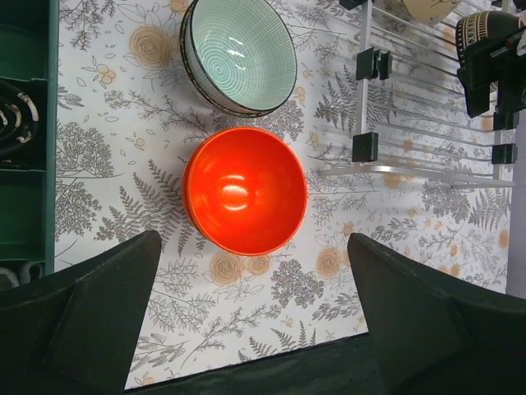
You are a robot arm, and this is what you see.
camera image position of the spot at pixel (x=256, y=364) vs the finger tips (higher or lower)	lower
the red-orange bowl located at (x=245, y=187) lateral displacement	0.4 inches to the left
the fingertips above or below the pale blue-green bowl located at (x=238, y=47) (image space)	below
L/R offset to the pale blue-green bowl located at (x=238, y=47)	0.7 inches to the left
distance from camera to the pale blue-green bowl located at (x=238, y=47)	12.3 inches
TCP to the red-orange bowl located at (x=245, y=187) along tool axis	5.5 inches
